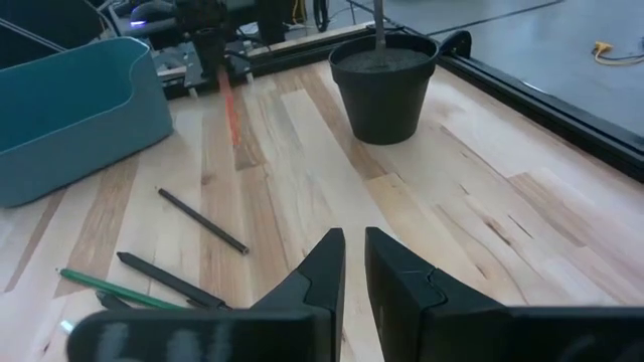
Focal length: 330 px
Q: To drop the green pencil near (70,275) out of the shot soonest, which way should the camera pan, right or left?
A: Right.
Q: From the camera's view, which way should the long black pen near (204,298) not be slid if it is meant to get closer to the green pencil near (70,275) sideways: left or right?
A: Right.
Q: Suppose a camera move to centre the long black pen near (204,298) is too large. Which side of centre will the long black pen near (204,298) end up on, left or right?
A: Right.
